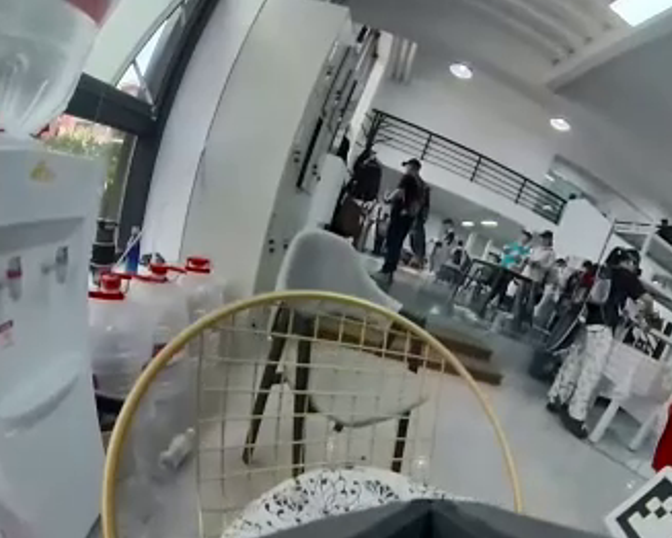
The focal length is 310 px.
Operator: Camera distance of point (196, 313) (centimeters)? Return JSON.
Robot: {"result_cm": 134.3}
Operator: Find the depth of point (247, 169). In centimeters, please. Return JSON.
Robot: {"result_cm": 146.8}
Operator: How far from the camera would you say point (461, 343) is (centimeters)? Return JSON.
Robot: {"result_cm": 237.8}
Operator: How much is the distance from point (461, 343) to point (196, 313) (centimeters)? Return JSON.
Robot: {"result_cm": 197.3}
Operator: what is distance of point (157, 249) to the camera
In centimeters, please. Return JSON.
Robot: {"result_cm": 155.0}
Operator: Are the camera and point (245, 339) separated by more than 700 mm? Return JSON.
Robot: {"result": true}
